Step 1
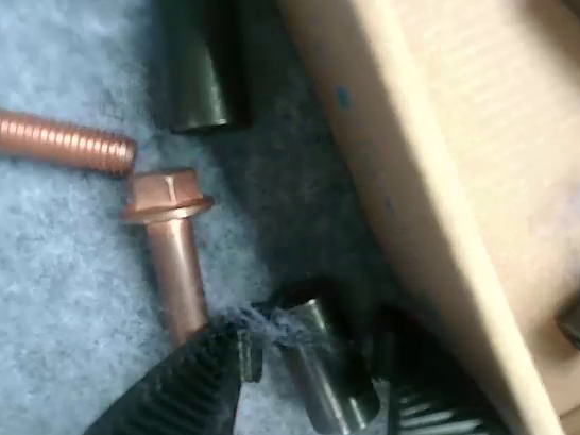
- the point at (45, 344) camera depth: 0.11 m
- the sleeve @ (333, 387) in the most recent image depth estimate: 0.11 m
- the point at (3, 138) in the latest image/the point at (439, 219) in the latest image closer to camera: The point at (439, 219) in the latest image
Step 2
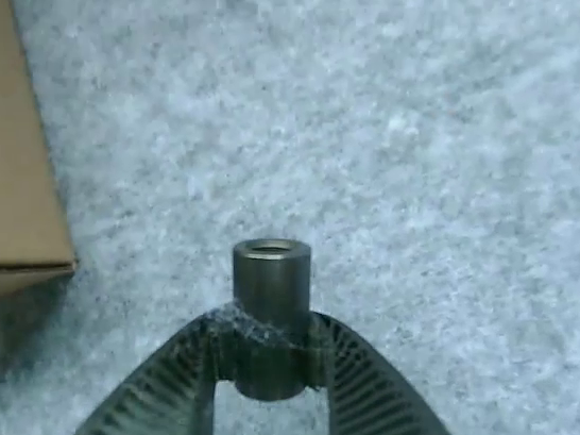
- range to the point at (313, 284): 0.15 m
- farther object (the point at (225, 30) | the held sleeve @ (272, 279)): The point at (225, 30)
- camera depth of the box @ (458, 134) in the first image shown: 0.11 m
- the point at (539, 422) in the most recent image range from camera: 0.13 m
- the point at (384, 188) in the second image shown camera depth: 0.14 m
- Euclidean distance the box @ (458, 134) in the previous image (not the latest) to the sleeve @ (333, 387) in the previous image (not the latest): 0.07 m
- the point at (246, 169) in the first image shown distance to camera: 0.11 m
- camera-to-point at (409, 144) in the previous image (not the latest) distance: 0.06 m
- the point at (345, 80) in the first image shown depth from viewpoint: 0.08 m
